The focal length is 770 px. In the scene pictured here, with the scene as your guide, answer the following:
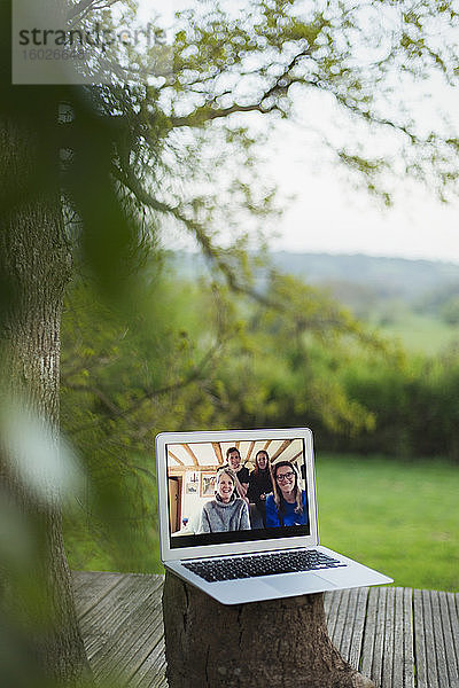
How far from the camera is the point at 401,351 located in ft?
9.68

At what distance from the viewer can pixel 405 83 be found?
2.78 m

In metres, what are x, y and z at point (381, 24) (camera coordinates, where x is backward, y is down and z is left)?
(-2.48, -1.03, -0.49)

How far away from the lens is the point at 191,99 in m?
2.10

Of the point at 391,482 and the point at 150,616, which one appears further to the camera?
the point at 391,482

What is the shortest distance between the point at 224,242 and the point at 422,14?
1.03 m

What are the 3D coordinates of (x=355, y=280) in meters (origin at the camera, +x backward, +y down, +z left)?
(-6.54, -0.54, -1.07)

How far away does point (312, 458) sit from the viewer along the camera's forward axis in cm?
169

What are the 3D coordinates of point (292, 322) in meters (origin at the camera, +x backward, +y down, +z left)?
(-3.52, -0.10, -0.29)

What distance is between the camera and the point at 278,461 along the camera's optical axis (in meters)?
1.64

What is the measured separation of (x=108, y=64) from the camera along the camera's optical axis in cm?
124

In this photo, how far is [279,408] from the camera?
236 inches

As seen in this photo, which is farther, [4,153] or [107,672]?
[107,672]

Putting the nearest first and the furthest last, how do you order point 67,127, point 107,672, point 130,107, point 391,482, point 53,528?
1. point 67,127
2. point 130,107
3. point 53,528
4. point 107,672
5. point 391,482

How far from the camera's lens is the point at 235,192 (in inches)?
116

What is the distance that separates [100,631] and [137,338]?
92cm

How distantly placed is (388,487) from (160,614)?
389 cm

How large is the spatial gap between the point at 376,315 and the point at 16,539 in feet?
19.2

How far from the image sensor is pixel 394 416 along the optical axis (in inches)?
237

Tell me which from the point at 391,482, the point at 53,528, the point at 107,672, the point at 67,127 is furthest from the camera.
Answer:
the point at 391,482

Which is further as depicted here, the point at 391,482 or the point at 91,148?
the point at 391,482

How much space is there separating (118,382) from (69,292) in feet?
4.44

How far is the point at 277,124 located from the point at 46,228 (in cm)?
204
